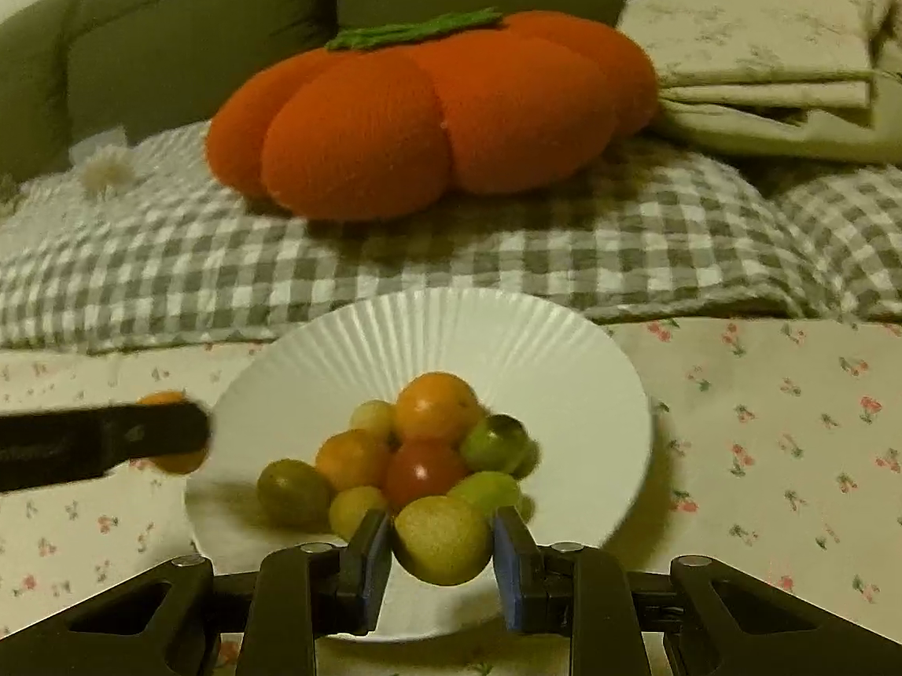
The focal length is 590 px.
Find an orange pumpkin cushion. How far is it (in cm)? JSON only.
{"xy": [512, 105], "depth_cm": 32.2}
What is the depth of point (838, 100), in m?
0.352
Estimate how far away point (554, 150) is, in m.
0.334
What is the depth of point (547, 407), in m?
0.275
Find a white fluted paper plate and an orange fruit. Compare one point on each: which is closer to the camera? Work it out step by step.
White fluted paper plate: pixel (533, 361), depth ≈ 29.3 cm
Orange fruit: pixel (437, 407), depth ≈ 26.4 cm
Compare the depths: 26.4 < 29.3
Answer: orange fruit
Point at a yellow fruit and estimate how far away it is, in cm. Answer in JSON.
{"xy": [341, 513], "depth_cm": 23.4}
